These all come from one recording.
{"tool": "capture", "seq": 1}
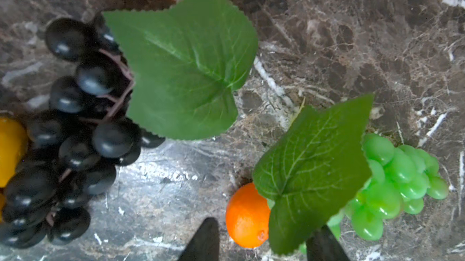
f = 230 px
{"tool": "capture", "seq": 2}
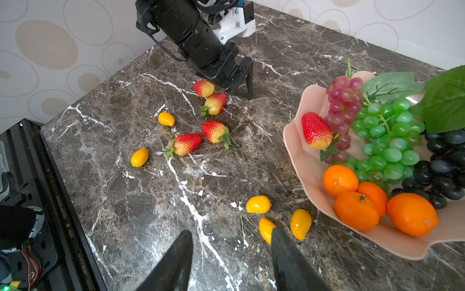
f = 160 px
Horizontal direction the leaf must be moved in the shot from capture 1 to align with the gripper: right.
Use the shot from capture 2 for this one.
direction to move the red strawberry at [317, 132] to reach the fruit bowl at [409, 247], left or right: right
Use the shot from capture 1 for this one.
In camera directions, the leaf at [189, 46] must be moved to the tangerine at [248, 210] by 2.6 centimeters to the right, 10.0 centimeters down and 4.9 centimeters forward.
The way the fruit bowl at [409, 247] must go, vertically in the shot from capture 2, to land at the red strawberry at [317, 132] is up.
